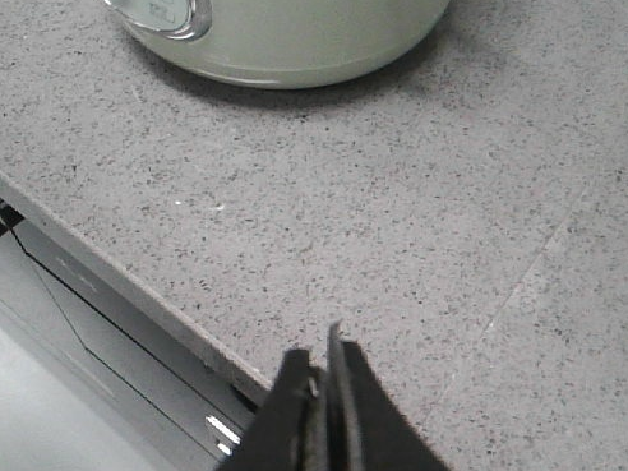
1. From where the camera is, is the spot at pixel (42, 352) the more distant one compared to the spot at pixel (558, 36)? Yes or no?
yes
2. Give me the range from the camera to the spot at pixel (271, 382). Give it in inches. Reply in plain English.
It's roughly 11.8 inches from the lens.
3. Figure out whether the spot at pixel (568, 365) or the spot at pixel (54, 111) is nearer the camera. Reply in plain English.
Pretty sure it's the spot at pixel (568, 365).
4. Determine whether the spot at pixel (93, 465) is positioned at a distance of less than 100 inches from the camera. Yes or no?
yes
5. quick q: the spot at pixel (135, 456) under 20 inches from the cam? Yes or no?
no
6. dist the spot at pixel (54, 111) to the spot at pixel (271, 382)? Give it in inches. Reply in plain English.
Approximately 8.7 inches.
